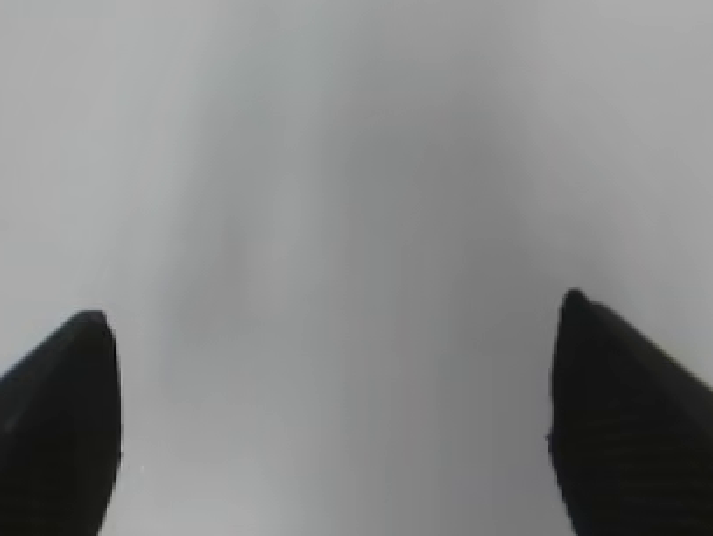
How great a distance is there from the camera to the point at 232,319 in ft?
0.722

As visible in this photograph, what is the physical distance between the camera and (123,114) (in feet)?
0.752

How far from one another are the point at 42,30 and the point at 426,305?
0.130 metres

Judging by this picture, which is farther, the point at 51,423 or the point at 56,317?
the point at 56,317

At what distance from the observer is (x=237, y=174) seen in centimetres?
22.7

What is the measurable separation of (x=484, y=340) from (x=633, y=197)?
0.186 feet

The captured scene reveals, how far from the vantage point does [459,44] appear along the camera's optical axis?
23.8 cm

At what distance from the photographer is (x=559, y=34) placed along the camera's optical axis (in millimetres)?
240

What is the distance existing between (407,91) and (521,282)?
60 millimetres

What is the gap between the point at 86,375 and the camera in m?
0.113

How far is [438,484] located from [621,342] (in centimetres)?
11.8

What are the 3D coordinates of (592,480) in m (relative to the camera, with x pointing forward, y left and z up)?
(0.113, -0.030, -0.027)

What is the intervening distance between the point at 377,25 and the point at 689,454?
175 mm

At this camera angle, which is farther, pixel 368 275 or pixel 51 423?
pixel 368 275

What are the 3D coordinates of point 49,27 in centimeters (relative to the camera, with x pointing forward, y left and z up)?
(23.3, 8.5, 6.7)

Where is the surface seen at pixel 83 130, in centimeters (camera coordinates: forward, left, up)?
(22.8, 7.3, 3.7)

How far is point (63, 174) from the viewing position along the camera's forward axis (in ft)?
0.739

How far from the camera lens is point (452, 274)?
0.225 m

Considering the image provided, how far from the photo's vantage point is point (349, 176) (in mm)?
229

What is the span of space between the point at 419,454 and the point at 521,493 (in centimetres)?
2.6

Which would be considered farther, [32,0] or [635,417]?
[32,0]
